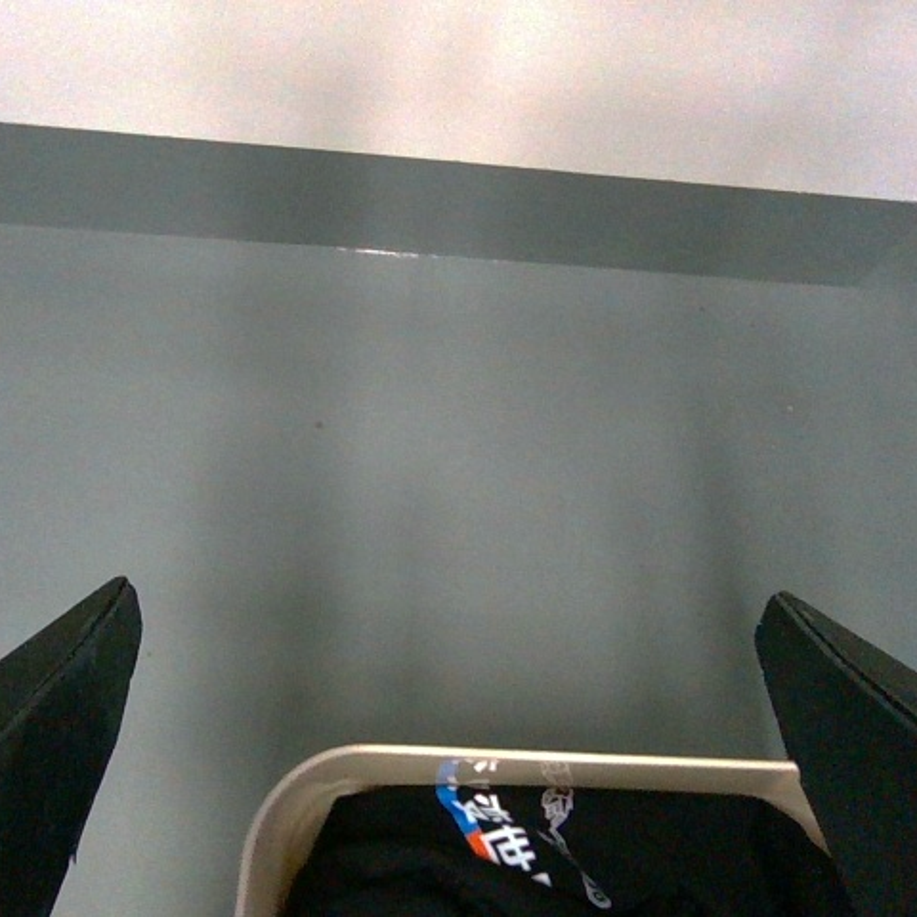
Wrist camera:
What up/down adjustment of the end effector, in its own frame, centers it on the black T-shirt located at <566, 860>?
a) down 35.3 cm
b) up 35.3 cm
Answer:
a
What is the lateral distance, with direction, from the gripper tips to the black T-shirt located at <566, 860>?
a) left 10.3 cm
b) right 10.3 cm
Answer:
b
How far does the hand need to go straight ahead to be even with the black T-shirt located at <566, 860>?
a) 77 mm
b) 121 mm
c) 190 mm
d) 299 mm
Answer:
c
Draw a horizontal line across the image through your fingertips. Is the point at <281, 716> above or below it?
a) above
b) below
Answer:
b
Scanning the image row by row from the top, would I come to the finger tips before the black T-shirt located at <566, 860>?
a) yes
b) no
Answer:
a
